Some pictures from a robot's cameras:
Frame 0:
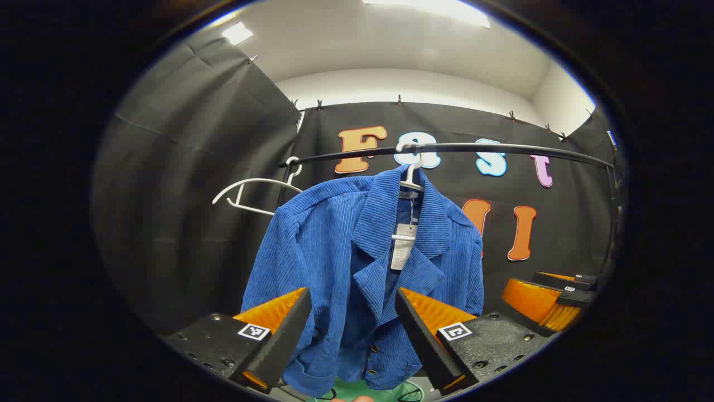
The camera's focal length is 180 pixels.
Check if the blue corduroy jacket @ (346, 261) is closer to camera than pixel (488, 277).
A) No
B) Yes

B

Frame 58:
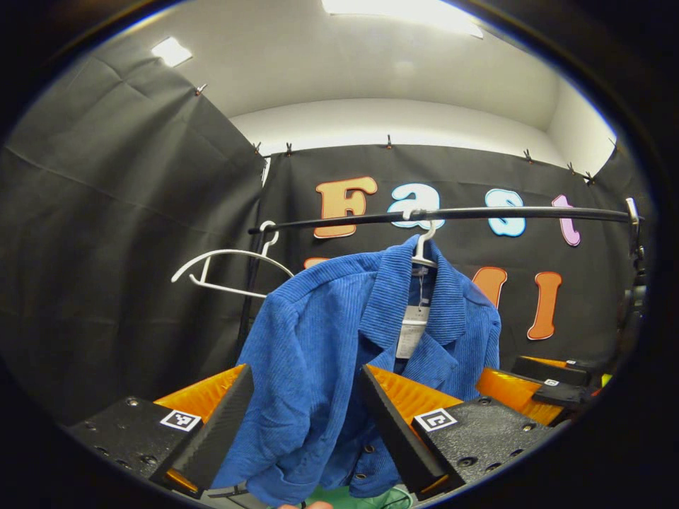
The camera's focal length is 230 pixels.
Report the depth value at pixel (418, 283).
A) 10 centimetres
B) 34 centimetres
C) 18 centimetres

B

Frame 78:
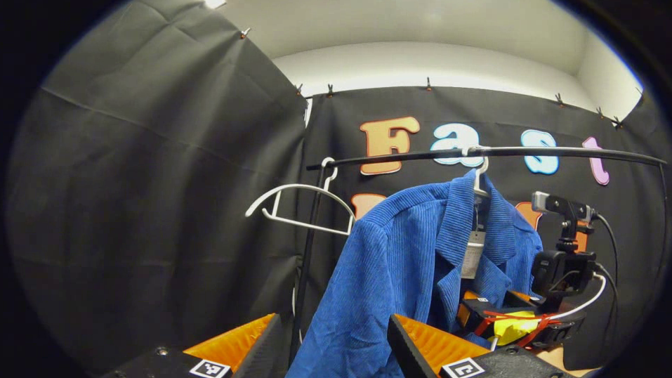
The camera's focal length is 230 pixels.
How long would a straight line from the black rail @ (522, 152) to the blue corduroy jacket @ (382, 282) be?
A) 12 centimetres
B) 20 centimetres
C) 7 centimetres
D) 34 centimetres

D

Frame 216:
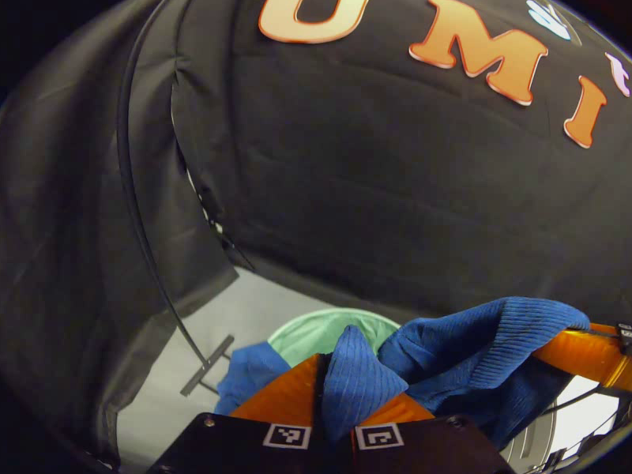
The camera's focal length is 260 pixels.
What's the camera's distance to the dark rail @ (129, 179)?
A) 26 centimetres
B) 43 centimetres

A

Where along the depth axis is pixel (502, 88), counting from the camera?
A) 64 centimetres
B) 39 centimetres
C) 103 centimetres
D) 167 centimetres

B

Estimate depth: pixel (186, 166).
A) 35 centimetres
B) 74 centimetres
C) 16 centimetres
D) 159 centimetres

B

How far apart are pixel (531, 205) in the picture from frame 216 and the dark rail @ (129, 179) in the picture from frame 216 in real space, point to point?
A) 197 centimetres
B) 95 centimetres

B

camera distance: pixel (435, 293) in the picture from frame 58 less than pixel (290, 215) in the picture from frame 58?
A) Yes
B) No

A

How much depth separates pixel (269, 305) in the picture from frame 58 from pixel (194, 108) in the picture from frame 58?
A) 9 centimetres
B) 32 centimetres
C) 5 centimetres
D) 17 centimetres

B

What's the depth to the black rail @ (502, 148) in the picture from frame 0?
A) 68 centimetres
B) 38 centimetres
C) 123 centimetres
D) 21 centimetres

D

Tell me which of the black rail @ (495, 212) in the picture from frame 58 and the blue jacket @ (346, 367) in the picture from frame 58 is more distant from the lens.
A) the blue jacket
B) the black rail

B

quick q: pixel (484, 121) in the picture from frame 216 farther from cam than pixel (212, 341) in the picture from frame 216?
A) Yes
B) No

B

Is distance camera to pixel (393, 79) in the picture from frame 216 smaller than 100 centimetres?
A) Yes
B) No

A

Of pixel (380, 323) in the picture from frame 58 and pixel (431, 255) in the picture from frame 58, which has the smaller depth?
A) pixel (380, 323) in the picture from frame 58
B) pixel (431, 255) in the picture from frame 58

A

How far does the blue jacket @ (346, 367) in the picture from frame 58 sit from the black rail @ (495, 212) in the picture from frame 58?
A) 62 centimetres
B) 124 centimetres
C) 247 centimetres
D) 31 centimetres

D

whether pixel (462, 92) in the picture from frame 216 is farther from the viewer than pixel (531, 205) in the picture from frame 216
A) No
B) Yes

A

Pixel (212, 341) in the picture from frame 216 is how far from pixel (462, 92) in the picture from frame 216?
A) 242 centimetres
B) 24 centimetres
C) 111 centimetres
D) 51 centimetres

C

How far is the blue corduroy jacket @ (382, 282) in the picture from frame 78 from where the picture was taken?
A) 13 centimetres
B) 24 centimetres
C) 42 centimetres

B

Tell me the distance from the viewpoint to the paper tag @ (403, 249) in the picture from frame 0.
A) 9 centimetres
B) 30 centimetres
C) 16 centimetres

B

